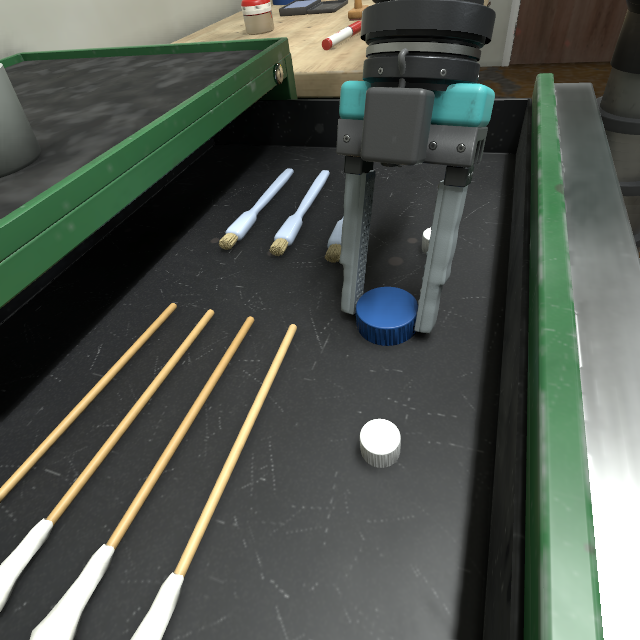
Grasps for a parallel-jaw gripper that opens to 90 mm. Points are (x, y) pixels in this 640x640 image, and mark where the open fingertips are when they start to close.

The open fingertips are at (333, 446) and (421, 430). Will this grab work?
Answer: Yes

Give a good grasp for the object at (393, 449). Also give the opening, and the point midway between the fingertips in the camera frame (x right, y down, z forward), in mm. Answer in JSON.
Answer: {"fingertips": [[340, 446], [419, 447]], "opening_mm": 44, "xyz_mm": [34, 72, 238]}

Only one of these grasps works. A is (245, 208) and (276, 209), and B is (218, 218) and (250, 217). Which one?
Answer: A

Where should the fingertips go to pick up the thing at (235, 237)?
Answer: [[236, 212], [278, 214]]

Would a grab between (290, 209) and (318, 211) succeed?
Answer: Yes

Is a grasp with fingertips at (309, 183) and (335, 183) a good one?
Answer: No

